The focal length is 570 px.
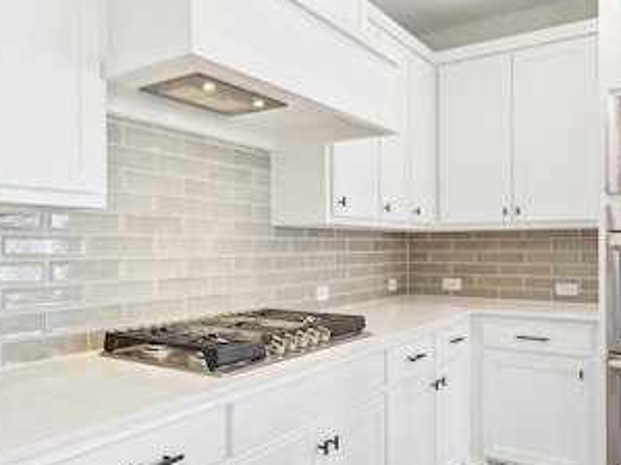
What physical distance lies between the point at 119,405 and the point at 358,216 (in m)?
1.83

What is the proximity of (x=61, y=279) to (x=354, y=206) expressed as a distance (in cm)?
150

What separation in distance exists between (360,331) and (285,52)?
3.60 feet

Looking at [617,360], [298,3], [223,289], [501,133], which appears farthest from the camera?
[501,133]

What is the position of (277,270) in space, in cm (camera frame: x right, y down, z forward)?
(-17, 19, 276)

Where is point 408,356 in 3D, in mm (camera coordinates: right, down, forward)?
(409, 539, 2498)

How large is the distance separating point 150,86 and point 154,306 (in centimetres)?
81

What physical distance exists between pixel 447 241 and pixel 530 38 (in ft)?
4.44

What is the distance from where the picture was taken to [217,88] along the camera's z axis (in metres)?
1.81

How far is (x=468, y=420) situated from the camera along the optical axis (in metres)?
3.25

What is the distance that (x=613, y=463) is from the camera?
2.93 m

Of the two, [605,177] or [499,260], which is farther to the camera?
[499,260]

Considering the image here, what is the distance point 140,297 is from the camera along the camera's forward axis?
201 cm

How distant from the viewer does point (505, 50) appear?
346 cm

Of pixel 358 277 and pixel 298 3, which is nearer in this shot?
pixel 298 3

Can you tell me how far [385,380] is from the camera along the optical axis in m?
2.30

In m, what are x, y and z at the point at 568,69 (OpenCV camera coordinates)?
(1.37, -0.88, 3.29)

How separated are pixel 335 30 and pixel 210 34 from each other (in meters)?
0.67

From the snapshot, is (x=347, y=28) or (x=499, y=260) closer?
(x=347, y=28)

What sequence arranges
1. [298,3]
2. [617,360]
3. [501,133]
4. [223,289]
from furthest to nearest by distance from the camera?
[501,133], [617,360], [223,289], [298,3]

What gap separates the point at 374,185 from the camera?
3.03 metres

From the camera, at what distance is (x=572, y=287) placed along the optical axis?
361cm

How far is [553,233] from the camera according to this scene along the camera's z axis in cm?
368
